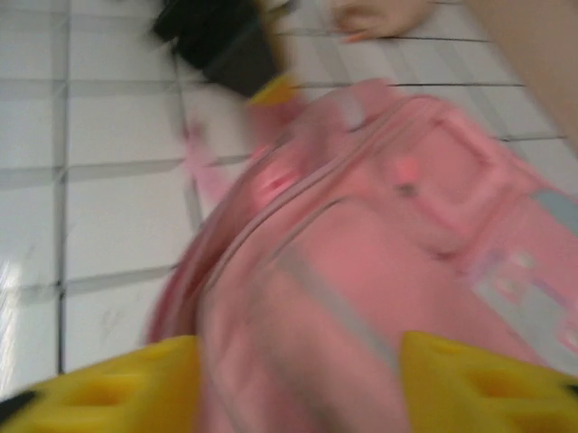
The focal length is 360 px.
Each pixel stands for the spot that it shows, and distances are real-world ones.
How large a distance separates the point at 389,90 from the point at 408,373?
33.1 cm

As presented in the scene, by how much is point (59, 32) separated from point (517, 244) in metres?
0.48

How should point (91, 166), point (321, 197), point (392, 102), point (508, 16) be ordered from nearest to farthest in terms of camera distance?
point (321, 197) < point (91, 166) < point (392, 102) < point (508, 16)

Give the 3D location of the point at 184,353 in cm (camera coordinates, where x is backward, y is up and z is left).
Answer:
(-8.3, -3.1, 2.4)

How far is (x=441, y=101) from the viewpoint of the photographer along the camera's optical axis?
0.35 m

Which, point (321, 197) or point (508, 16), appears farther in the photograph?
point (508, 16)

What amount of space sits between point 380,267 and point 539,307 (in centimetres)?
13.3

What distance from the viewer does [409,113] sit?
0.34 m

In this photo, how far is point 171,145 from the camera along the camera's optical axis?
1.068 feet

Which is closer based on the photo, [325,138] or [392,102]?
[325,138]

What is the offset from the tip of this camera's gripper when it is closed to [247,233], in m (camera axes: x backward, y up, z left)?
(-0.144, 0.026, 0.029)

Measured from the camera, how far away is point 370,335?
21.6cm

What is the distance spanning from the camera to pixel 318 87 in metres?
0.41

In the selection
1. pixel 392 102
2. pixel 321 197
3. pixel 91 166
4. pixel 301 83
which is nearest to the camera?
pixel 321 197

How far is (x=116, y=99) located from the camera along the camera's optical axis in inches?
13.26

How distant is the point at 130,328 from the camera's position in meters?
0.24

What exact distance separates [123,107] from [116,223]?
0.407ft

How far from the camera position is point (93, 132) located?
314mm

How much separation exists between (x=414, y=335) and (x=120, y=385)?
0.07m

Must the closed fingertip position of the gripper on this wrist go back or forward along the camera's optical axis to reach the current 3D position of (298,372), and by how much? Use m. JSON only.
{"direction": "forward", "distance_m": 0.112}

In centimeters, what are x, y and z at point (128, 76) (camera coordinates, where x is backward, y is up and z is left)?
(-35.5, 14.5, 16.1)

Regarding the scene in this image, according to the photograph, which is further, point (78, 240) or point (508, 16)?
point (508, 16)

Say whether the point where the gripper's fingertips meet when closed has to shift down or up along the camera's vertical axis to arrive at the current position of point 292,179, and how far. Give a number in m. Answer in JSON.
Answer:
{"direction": "up", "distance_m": 0.065}

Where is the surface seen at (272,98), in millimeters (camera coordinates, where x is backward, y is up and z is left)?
(-253, 86, 12)

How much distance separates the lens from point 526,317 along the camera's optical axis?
0.850 feet

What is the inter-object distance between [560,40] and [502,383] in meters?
0.63

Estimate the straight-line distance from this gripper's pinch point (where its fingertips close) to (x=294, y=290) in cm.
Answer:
13.1
